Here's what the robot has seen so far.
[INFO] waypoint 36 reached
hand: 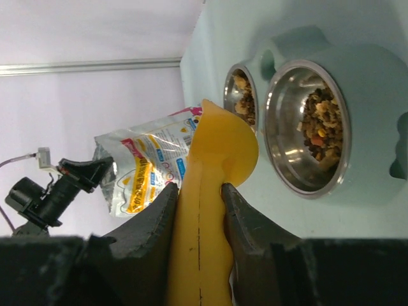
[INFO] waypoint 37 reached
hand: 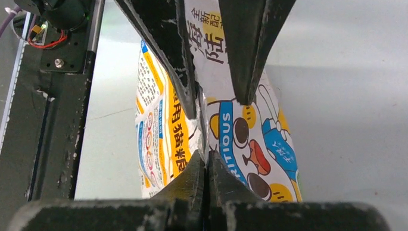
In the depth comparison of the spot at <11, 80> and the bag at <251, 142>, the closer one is the bag at <251, 142>.
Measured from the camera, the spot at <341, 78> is 41.6 centimetres away.
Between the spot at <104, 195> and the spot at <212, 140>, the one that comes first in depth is the spot at <212, 140>.
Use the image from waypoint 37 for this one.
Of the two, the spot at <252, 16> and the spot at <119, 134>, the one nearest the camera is the spot at <252, 16>.
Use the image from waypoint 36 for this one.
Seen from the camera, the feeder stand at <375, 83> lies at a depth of 21.5 centimetres.
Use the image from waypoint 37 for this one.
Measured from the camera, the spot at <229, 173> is 10.4 centimetres away.
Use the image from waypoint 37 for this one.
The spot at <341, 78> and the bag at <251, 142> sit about 28.1 centimetres from each other.
